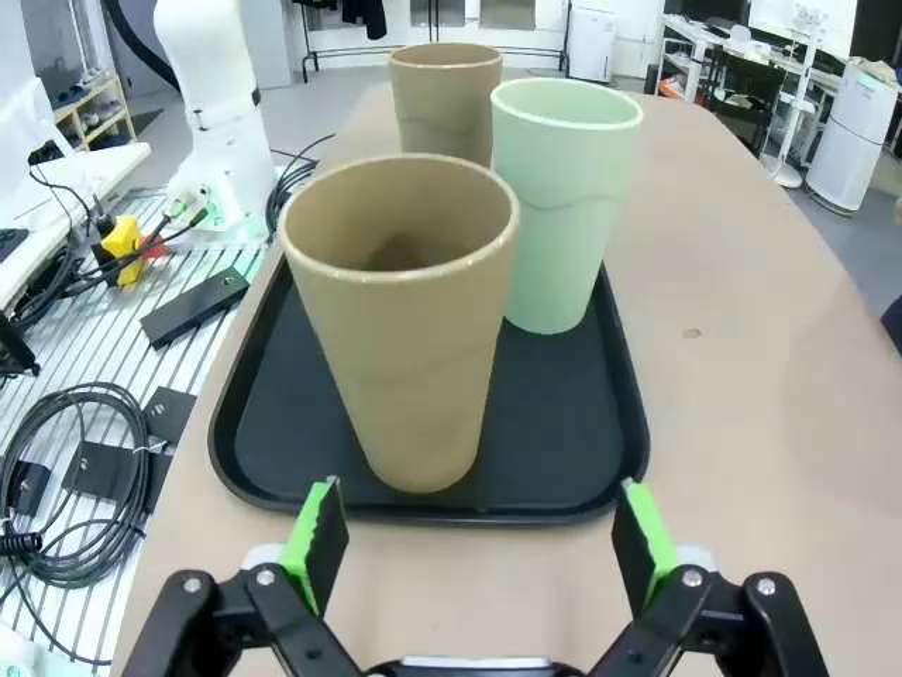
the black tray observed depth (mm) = 297
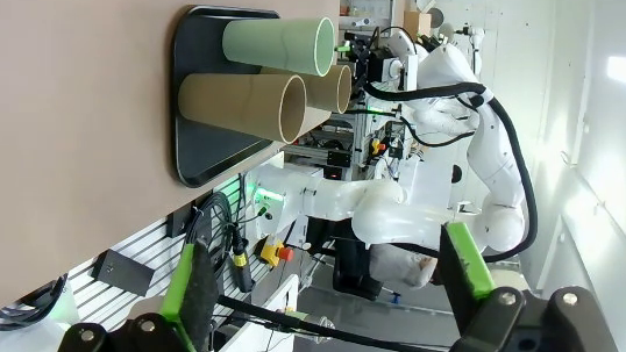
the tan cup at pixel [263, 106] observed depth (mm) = 498
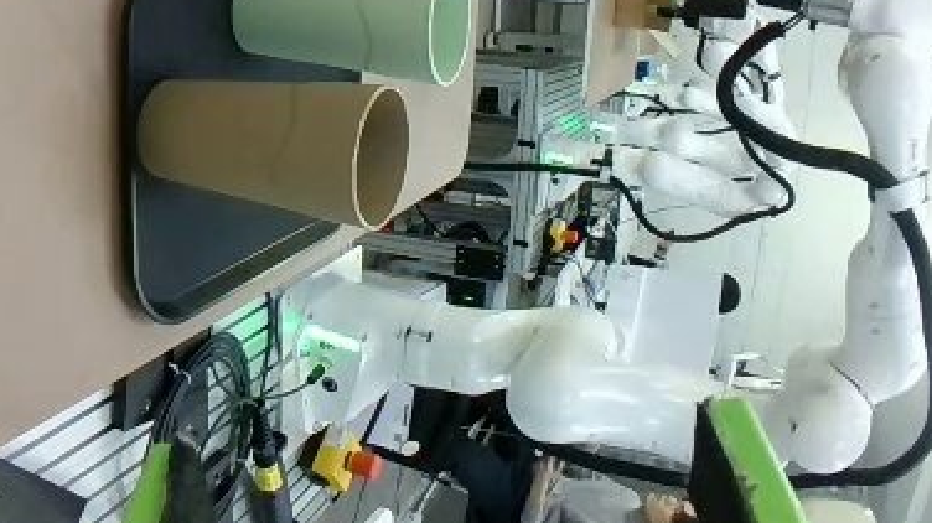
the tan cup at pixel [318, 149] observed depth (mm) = 498
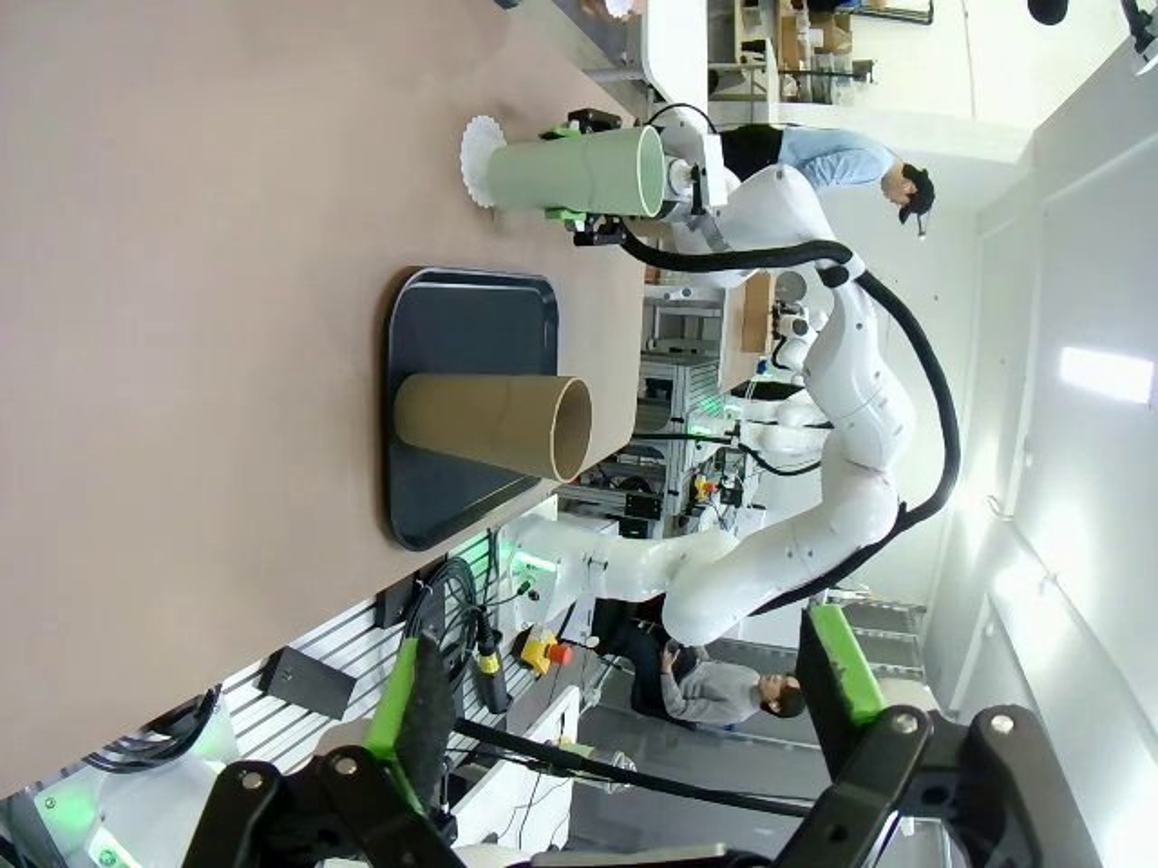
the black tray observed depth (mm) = 631
